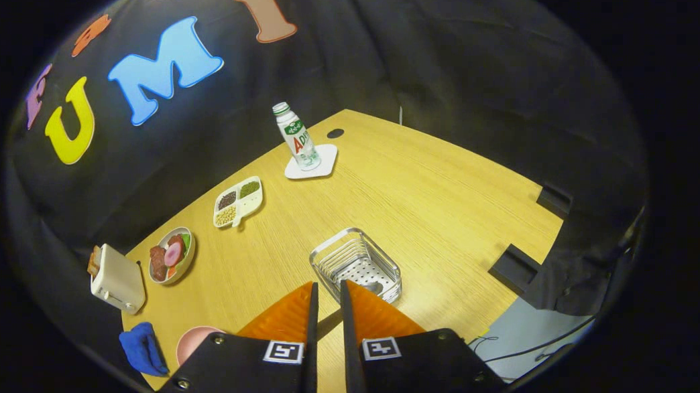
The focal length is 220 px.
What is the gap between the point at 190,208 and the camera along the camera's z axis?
1.981 ft

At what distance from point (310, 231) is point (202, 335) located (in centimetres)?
29.9

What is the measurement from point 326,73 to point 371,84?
0.620 ft

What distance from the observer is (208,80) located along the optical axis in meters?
0.467

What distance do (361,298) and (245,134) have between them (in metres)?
0.692

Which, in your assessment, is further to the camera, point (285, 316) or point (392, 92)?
point (392, 92)

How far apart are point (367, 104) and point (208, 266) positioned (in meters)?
0.832

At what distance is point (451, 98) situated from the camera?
0.573 m

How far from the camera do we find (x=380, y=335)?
0.257ft

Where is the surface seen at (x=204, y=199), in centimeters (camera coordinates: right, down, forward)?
(-47.8, 1.2, 61.5)

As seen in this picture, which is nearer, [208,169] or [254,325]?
[254,325]

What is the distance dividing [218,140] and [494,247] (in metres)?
0.766

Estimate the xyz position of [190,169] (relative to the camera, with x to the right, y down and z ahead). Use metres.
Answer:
(-0.516, -0.106, 0.574)

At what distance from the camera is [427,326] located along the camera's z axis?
214 mm

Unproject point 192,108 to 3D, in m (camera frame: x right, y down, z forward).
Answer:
(-0.463, -0.312, 0.485)

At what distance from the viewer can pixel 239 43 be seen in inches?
17.64

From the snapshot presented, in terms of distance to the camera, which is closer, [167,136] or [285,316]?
[285,316]

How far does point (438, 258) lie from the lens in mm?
286

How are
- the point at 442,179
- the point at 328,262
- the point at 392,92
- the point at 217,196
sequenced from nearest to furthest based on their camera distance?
the point at 328,262, the point at 442,179, the point at 217,196, the point at 392,92

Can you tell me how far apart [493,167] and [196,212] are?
0.814 metres

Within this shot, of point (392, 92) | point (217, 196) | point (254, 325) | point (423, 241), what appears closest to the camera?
point (254, 325)

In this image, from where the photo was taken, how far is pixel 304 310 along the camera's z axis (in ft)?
0.326

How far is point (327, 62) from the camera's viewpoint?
65.4 cm
